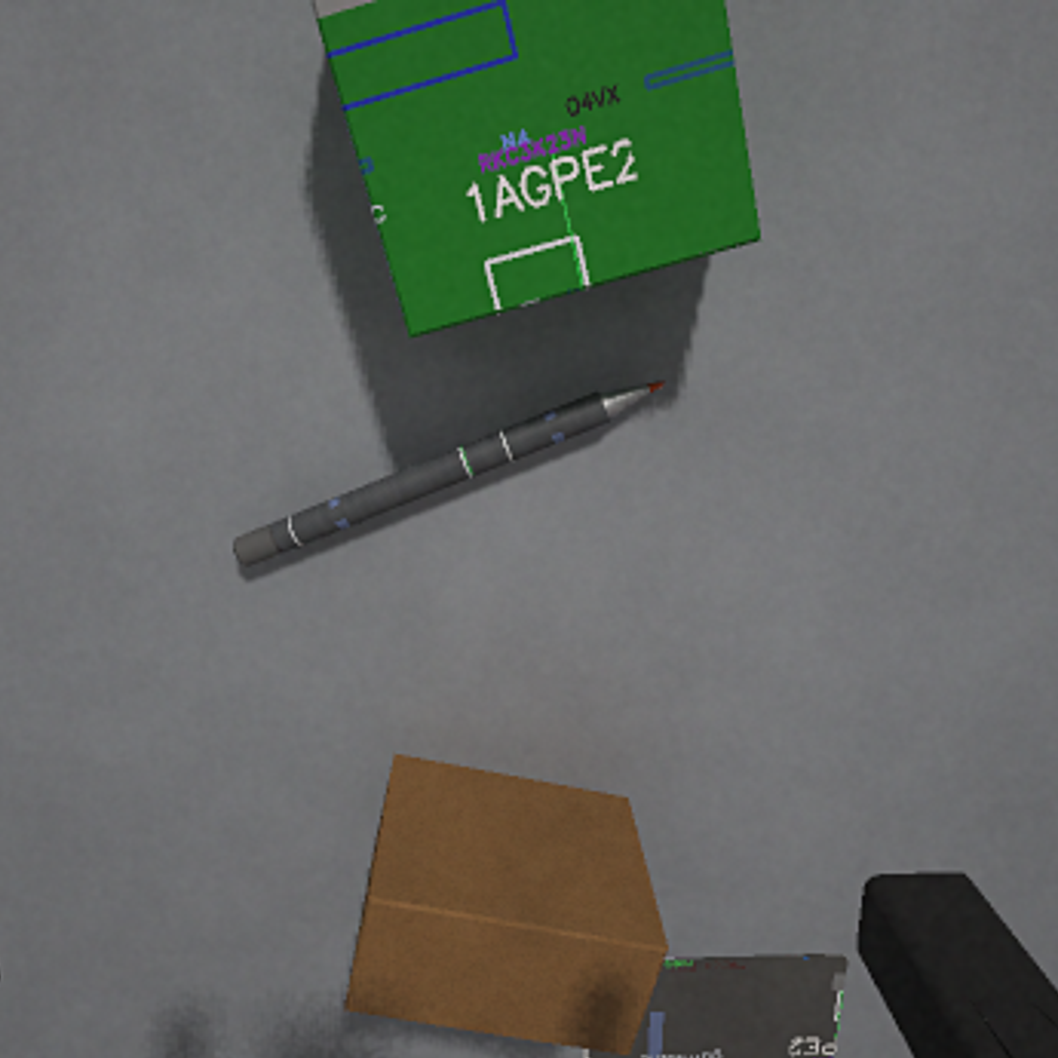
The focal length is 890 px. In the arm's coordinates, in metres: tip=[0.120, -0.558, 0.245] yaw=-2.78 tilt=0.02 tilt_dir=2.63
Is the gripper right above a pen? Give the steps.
Pen: pixel (437, 473)
Going straight down, the gripper lands at: (460, 526)
Gap right in the picture ≈ -0.005 m
Gap up in the picture ≈ 0.016 m
Picture right, in the arm's axes = (cos(yaw), sin(yaw)) = (cos(-2.78), sin(-2.78)) = (-0.935, -0.354)
Picture up, in the arm's axes = (-sin(yaw), cos(yaw)) = (0.354, -0.935)
Move = gap right × picture right + gap up × picture up = -0.005 × (-0.935, -0.354) + 0.016 × (0.354, -0.935) = (0.010, -0.013) m
Goal = tip + move = (0.120, -0.558) + (0.010, -0.013) = (0.130, -0.571) m
Distance to move = √(0.010² + (-0.013)²) = 0.016 m
Lined up (within 0.02 m)? 0.016 < 0.02, so yes
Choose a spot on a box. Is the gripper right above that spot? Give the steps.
Box: pixel (507, 909)
Going straight down, the gripper lands at: (460, 526)
Gap right in the picture ≈ 0.008 m
Gap up in the picture ≈ -0.077 m
Picture right, in the arm's axes = (cos(yaw), sin(yaw)) = (cos(-2.78), sin(-2.78)) = (-0.935, -0.354)
Picture up, in the arm's axes = (-sin(yaw), cos(yaw)) = (0.354, -0.935)
Move = gap right × picture right + gap up × picture up = 0.008 × (-0.935, -0.354) + (-0.077) × (0.354, -0.935) = (-0.035, 0.069) m
Goal = tip + move = (0.120, -0.558) + (-0.035, 0.069) = (0.085, -0.489) m
Distance to move = √((-0.035)² + 0.069²) = 0.077 m
Lined up (within 0.02 m)? 0.077 ≥ 0.02, so no
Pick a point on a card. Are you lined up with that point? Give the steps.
Card: pixel (731, 1022)
Going straight down, the gripper lands at: (460, 526)
Gap right in the picture ≈ 0.082 m
Gap up in the picture ≈ -0.176 m
Picture right, in the arm's axes = (cos(yaw), sin(yaw)) = (cos(-2.78), sin(-2.78)) = (-0.935, -0.354)
Picture up, in the arm's axes = (-sin(yaw), cos(yaw)) = (0.354, -0.935)
Move = gap right × picture right + gap up × picture up = 0.082 × (-0.935, -0.354) + (-0.176) × (0.354, -0.935) = (-0.139, 0.136) m
Goal = tip + move = (0.120, -0.558) + (-0.139, 0.136) = (-0.019, -0.422) m
Distance to move = √((-0.139)² + 0.136²) = 0.194 m
Lined up (within 0.02 m)? 0.194 ≥ 0.02, so no
